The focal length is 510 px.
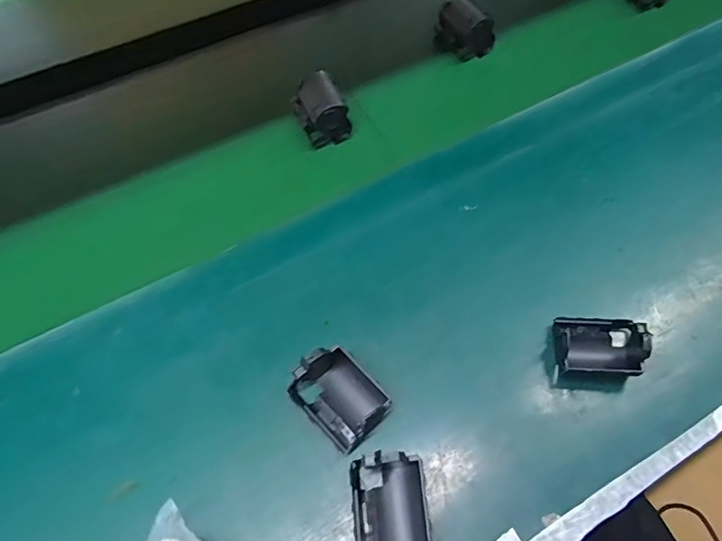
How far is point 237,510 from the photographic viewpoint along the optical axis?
15.47 inches

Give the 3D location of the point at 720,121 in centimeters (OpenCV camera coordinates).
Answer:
(40.4, -16.7, 52.4)

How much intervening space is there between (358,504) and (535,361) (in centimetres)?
18.2

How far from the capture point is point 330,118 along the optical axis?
1.768 ft

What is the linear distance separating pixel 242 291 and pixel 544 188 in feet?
1.006

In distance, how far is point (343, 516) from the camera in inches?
14.87

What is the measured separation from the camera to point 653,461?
36.3 cm

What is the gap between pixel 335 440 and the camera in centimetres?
39.4

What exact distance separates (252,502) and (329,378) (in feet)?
0.344

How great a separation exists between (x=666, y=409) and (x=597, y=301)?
0.106 meters

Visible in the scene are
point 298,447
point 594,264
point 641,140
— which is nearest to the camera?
point 298,447

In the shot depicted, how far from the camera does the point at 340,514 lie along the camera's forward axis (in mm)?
379

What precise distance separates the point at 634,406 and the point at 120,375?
1.377 ft

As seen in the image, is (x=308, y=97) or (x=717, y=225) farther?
(x=308, y=97)

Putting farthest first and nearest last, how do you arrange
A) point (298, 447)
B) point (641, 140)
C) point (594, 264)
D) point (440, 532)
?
point (641, 140) → point (594, 264) → point (298, 447) → point (440, 532)

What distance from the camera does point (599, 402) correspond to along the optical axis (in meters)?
0.396

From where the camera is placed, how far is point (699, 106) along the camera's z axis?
1.716 feet

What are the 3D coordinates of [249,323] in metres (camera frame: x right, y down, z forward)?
(-0.090, 0.046, 0.452)

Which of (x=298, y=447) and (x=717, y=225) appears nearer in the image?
(x=298, y=447)

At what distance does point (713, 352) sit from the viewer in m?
0.399

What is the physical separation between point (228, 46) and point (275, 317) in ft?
2.744

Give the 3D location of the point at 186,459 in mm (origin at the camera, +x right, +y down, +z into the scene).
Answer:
(-129, 146, 416)
